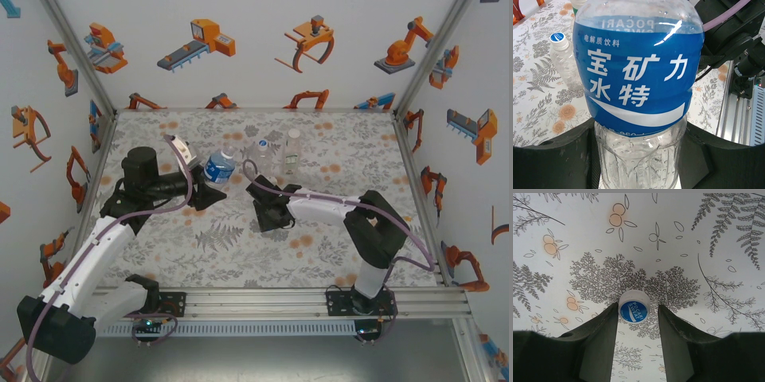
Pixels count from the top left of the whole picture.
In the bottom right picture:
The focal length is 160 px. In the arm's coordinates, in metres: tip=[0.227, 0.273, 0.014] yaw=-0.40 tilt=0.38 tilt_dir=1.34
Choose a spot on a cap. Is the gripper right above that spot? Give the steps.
Cap: pixel (634, 306)
Going straight down, the gripper lands at: (637, 306)
Gap right in the picture ≈ -0.002 m
Gap up in the picture ≈ 0.007 m
Picture right, in the arm's axes = (cos(yaw), sin(yaw)) = (cos(-0.40), sin(-0.40)) = (0.921, -0.389)
Picture up, in the arm's axes = (-sin(yaw), cos(yaw)) = (0.389, 0.921)
Move = gap right * picture right + gap up * picture up = -0.002 * (0.921, -0.389) + 0.007 * (0.389, 0.921) = (0.001, 0.007) m
New position = tip + move = (0.227, 0.273) + (0.001, 0.007) = (0.228, 0.280) m
Distance to move = sqrt(0.001^2 + 0.007^2) = 0.007 m
Lined up (within 0.02 m)? 0.007 < 0.02, so yes
